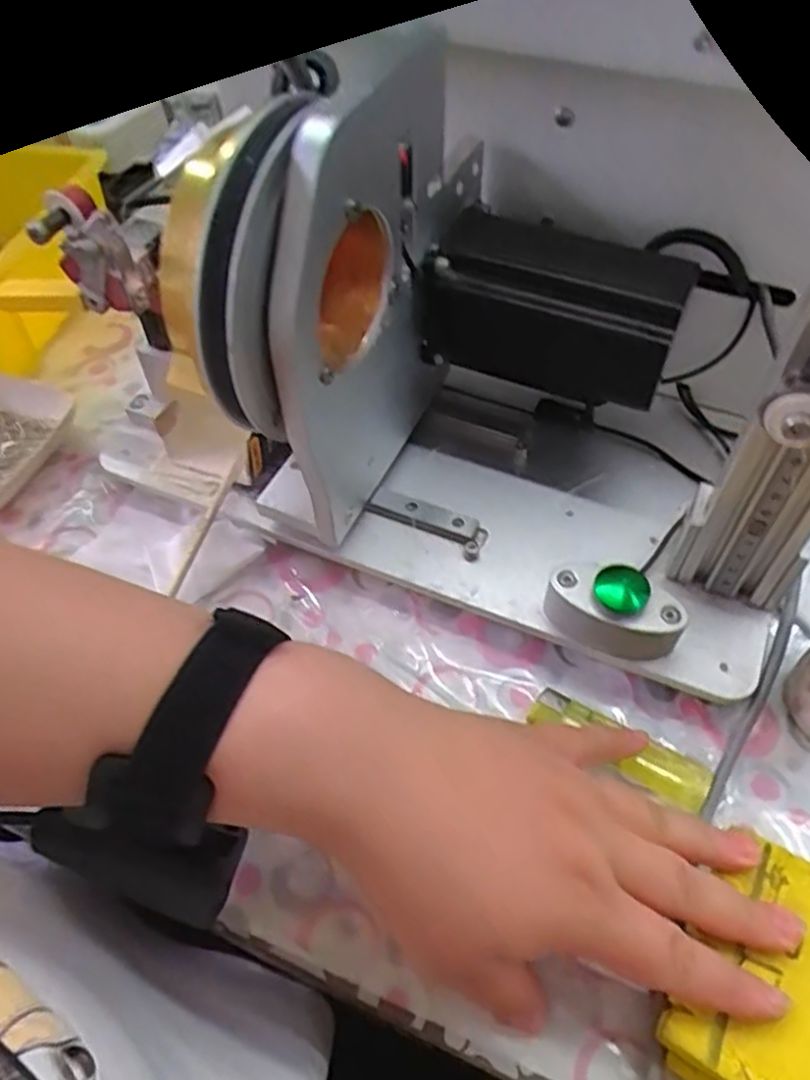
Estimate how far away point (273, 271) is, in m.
0.296
